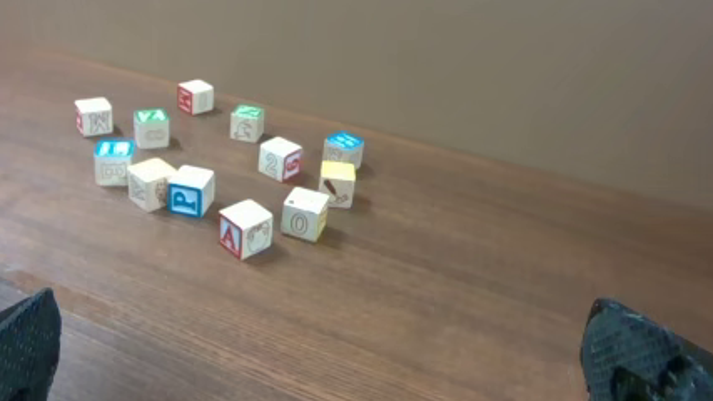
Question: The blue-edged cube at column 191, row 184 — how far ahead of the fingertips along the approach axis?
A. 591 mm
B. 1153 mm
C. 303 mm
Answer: C

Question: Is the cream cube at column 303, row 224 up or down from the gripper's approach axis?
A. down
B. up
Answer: A

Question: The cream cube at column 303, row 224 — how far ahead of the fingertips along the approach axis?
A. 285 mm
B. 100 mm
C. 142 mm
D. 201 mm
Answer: A

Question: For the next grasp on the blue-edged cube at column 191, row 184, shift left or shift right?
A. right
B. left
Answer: B

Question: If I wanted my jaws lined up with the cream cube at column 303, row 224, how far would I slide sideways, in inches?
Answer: Left 0.7 in

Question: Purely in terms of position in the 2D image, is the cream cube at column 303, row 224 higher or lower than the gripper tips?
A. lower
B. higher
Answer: B

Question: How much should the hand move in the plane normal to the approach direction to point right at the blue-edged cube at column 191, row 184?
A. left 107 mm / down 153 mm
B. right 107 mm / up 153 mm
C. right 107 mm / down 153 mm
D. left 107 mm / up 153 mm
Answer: A

